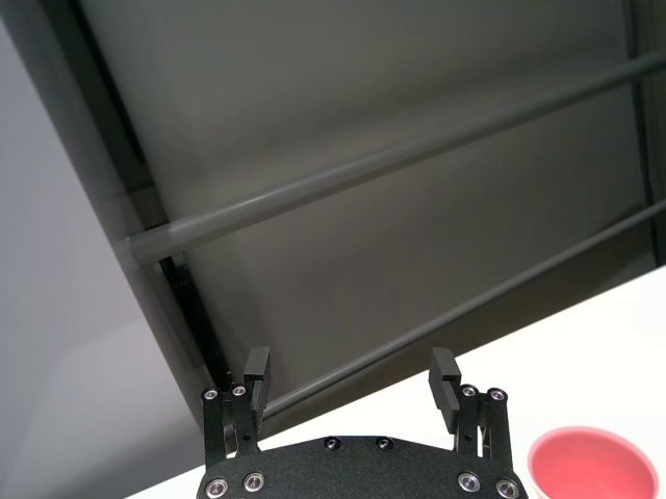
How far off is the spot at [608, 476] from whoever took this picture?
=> 24.9 cm.
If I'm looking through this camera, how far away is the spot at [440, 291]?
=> 103.8 cm.
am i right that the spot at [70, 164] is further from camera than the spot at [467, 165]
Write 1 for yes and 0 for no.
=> 0
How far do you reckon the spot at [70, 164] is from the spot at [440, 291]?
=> 85.2 cm.
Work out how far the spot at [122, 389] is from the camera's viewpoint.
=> 46.6 cm.
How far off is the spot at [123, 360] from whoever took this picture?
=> 46.2 cm.
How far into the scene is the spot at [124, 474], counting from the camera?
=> 48.2 cm.
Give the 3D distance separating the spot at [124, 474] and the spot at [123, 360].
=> 14.4 cm.
